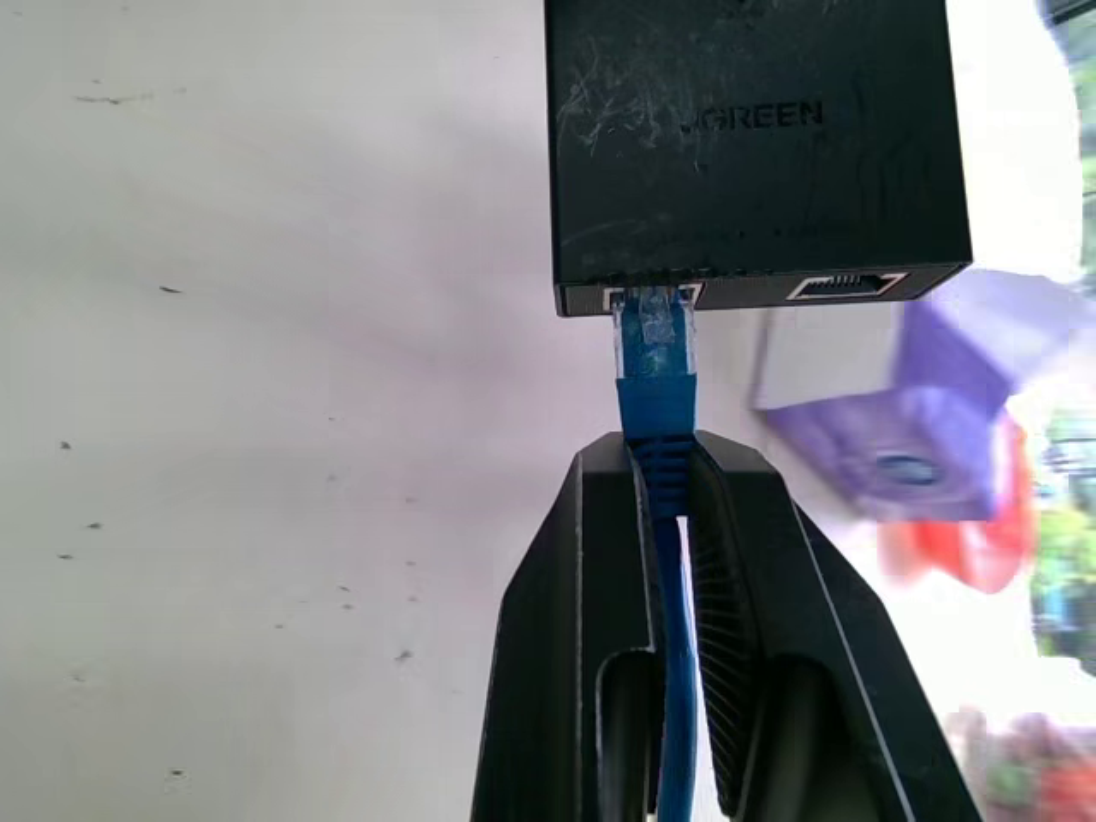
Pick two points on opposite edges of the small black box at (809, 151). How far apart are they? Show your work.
Actual size ~ 5.2 cm
Edges: (552, 158), (959, 147)
Size in the image = sqrt((959 - 552)**2 + (158 - 147)**2) = 407 px
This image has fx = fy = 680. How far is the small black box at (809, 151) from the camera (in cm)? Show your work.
Distance = focal length * actual size / size in the image = 680 * 5.2 / 407 = 8.7 cm
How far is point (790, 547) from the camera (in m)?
0.068
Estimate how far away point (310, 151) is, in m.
0.160
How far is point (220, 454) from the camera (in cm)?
13.7
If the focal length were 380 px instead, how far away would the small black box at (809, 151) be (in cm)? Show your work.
Distance = focal length * actual size / size in the image = 380 * 5.2 / 407 = 4.9 cm
